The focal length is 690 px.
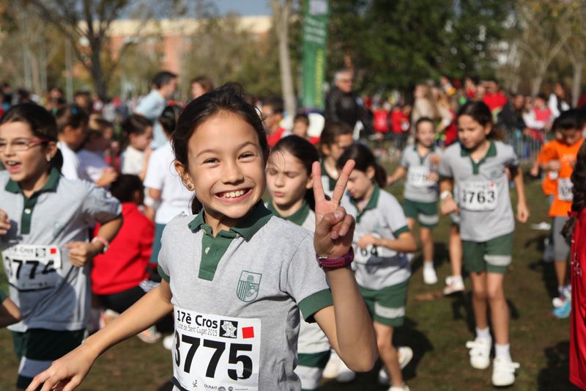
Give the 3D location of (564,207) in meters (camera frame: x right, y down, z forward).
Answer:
(2.67, 0.12, 6.80)

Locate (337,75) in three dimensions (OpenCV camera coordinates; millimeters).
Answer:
(596, -1616, 9305)

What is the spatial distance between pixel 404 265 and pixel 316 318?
9.77 ft

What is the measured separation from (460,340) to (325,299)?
443 centimetres

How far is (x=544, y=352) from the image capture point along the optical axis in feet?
19.4

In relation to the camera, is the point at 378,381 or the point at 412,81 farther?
the point at 412,81

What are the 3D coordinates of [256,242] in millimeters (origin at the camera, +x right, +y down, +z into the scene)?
(-120, 156, 2297)

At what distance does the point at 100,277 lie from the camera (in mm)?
5512

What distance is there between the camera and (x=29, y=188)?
12.4 ft

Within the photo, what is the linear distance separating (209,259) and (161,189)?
3.83 metres

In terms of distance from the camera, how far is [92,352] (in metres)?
2.41

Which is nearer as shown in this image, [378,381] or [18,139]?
[18,139]

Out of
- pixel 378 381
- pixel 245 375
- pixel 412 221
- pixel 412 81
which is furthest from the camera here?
pixel 412 81

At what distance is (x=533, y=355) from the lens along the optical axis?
586 centimetres

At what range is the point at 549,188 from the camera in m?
7.56

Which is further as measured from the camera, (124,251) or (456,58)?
(456,58)

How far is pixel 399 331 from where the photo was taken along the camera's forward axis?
254 inches

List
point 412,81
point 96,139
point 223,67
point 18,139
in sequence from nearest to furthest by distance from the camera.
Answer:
point 18,139, point 96,139, point 412,81, point 223,67

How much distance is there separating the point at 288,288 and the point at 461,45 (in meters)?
32.2

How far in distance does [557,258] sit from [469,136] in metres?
2.30

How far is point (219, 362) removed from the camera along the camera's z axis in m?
2.29

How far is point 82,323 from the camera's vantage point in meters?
3.91

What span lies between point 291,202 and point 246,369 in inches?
76.1
